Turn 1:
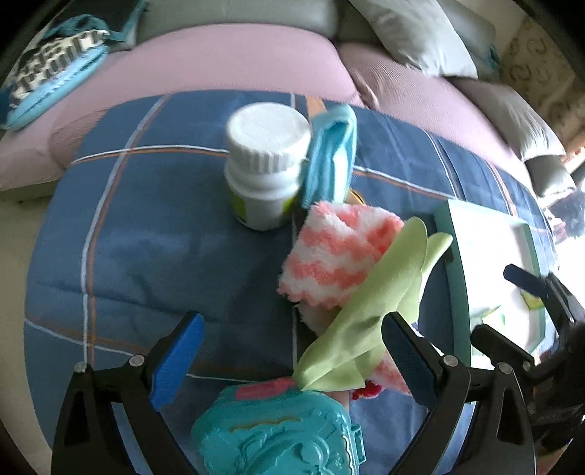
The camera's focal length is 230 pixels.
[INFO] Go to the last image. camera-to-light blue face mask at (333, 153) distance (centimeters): 13.2
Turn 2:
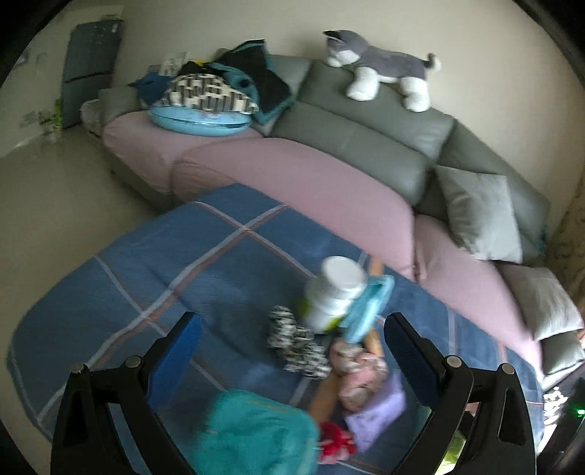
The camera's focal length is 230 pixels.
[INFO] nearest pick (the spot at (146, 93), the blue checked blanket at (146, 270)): blue checked blanket at (146, 270)
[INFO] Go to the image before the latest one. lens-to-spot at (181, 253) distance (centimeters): 17.2
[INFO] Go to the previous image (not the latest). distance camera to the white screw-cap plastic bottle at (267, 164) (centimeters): 11.6
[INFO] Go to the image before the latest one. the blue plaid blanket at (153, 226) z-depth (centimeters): 17.2
